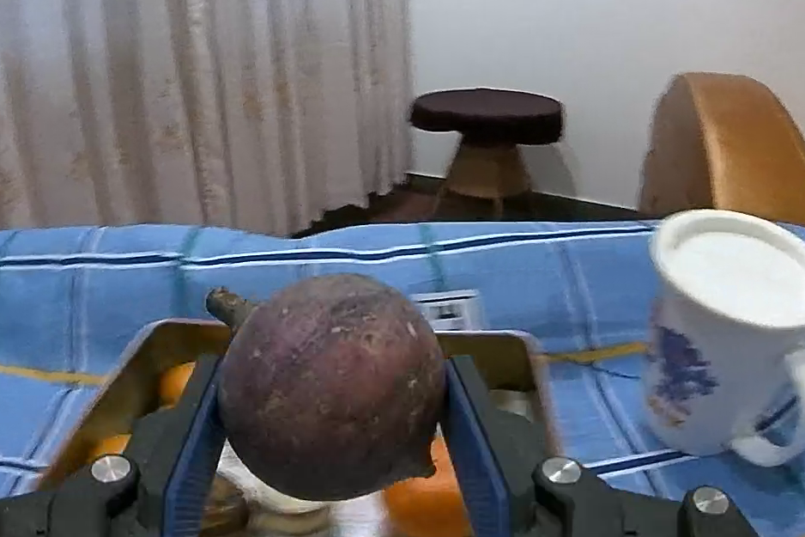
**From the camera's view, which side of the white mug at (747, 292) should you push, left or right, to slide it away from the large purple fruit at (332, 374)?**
Left.

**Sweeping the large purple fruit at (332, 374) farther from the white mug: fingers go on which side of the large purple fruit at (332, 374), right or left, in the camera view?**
Right.

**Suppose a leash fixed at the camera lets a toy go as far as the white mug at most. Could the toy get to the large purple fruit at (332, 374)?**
Yes.

